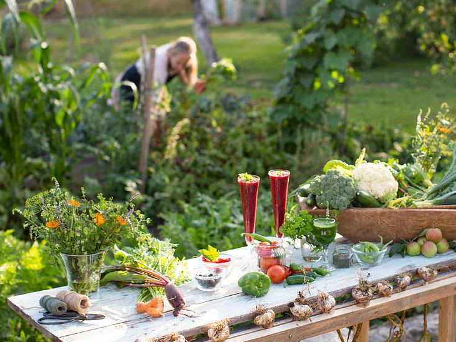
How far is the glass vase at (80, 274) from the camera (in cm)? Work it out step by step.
Edge pixels: (92, 254), (92, 303)
Physical span ≈ 14.9 cm
Span in pixels = 303 − 254 = 49 px
Focal length ≈ 630 px
Distance from the camera = focal length × physical span / span in pixels = 630 × 14.9 / 49 = 191.6 cm
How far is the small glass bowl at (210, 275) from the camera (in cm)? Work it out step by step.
Edge pixels: (193, 269), (232, 269)
Physical span ≈ 12.3 cm
Span in pixels = 232 − 193 = 39 px
Distance from the camera = focal length × physical span / span in pixels = 630 × 12.3 / 39 = 198.7 cm
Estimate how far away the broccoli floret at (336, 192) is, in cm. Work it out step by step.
Edge pixels: (310, 189), (357, 190)
Physical span ≈ 16.7 cm
Span in pixels = √((357 − 310)² + (190 − 189)²) = 47 px
Distance from the camera = focal length × physical span / span in pixels = 630 × 16.7 / 47 = 223.9 cm
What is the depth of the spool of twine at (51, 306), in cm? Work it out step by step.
Edge pixels: (39, 300), (67, 310)
Physical span ≈ 8.6 cm
Span in pixels = √((67 − 39)² + (310 − 300)²) = 30 px
Distance from the camera = focal length × physical span / span in pixels = 630 × 8.6 / 30 = 180.6 cm
